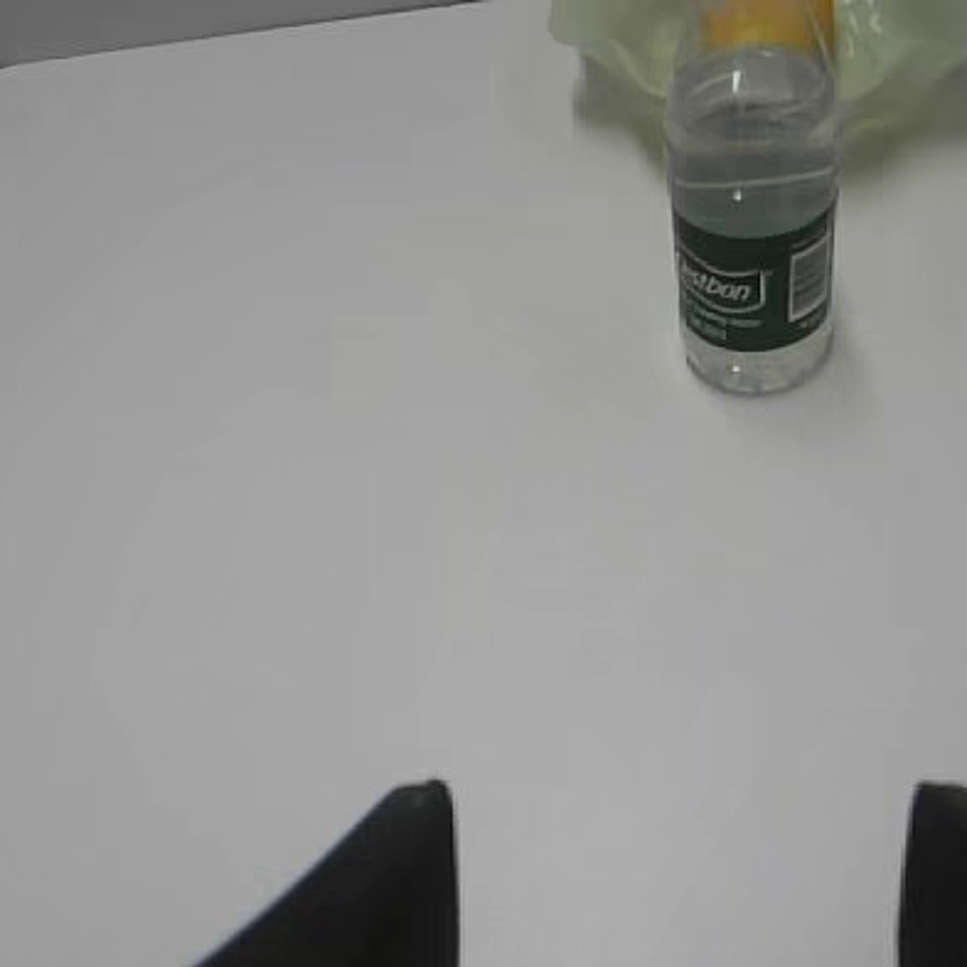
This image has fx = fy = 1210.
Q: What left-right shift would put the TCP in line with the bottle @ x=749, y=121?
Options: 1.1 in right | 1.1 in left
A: 1.1 in right
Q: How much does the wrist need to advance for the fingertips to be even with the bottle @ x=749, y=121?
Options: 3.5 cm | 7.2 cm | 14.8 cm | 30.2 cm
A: 30.2 cm
